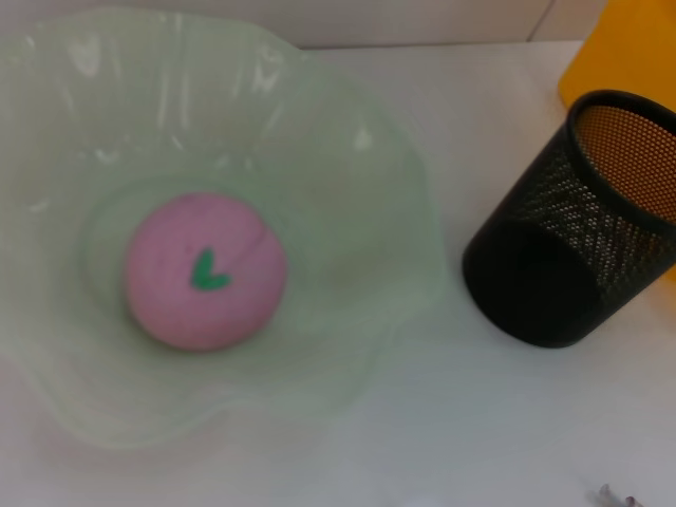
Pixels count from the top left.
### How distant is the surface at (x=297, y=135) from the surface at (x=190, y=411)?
Approximately 15.2 centimeters.

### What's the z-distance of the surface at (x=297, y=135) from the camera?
Approximately 33.3 centimeters.

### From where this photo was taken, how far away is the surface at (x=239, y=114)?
Approximately 33.4 centimeters.

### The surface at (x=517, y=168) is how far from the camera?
Approximately 41.6 centimeters.

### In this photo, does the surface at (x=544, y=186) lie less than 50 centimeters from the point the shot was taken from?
Yes.

